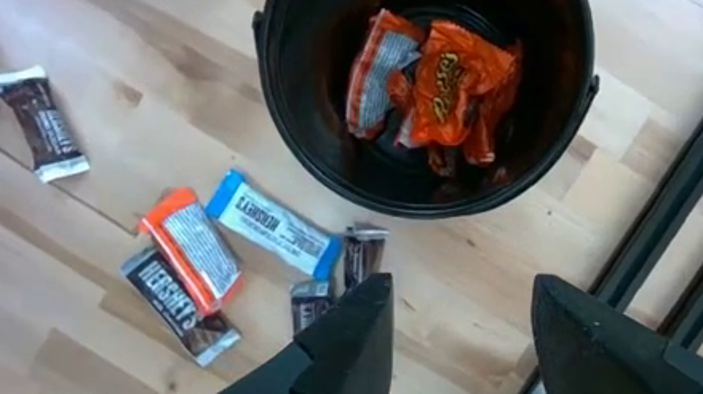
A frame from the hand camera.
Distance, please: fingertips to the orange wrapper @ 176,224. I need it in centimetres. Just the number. 29.2
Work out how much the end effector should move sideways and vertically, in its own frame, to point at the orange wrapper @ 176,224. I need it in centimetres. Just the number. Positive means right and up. -17.6, -7.0
